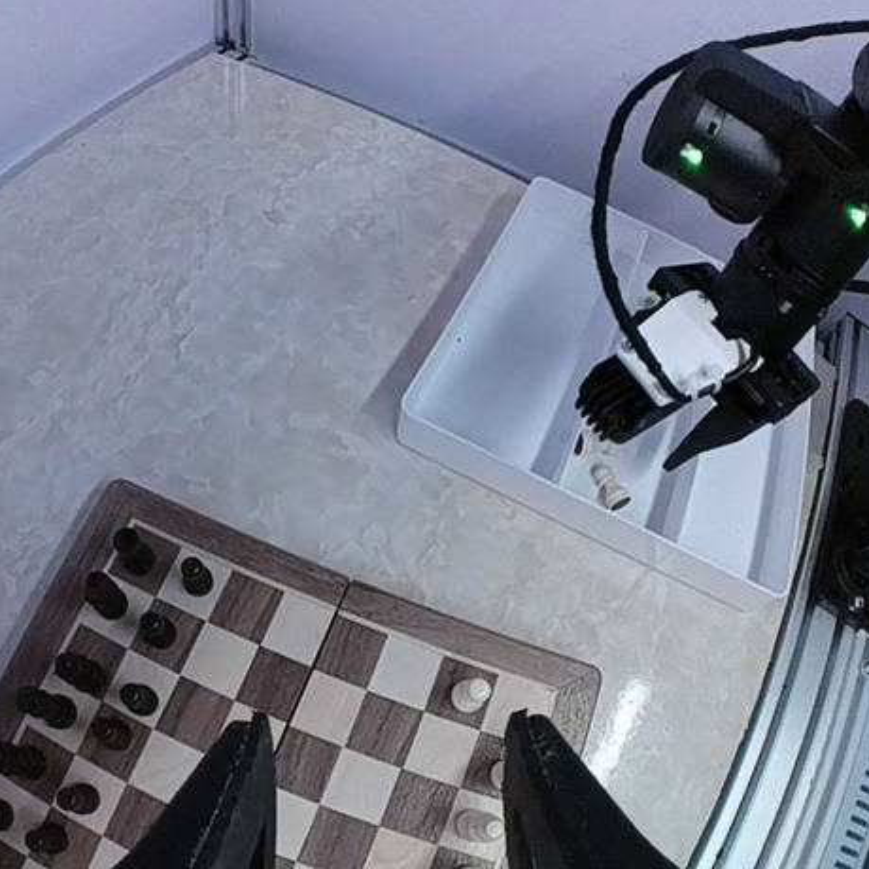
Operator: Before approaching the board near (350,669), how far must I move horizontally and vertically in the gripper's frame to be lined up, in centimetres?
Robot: Aligning the claw with the board near (350,669) in the tool frame takes 1.5 centimetres to the left and 16.1 centimetres down.
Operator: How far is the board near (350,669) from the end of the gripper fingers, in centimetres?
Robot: Looks like 23.0 centimetres.
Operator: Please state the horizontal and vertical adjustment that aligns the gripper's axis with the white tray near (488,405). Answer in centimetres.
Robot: Shift 7.1 centimetres to the right and 9.6 centimetres down.
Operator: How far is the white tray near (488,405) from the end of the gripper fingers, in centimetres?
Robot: Looks like 35.0 centimetres.
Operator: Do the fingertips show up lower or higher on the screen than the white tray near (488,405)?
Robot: The fingertips are lower in the photo.
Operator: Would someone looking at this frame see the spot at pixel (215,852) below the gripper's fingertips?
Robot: Yes.
